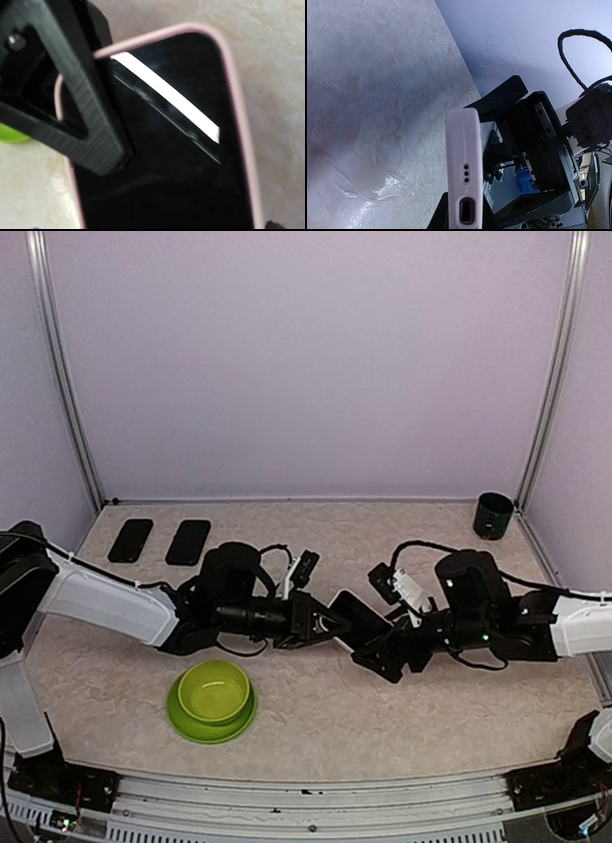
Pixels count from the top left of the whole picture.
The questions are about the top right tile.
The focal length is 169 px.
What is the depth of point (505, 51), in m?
0.56
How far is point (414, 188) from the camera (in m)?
0.22
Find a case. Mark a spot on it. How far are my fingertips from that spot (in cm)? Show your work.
Where the fingertips would meet: at (462, 198), depth ≈ 9.4 cm
Case: at (464, 162), depth ≈ 5.4 cm
Forward = object depth - fingertip depth = 5.4 - 9.4 = -4.0 cm
Right of the fingertips ≈ 0.0 cm
Down from the fingertips ≈ -3.5 cm
Total distance = √(forward² + right² + down²) = √((-4.0)² + 0.0² + (-3.5)²) = 5.3 cm
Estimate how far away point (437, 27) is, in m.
0.43
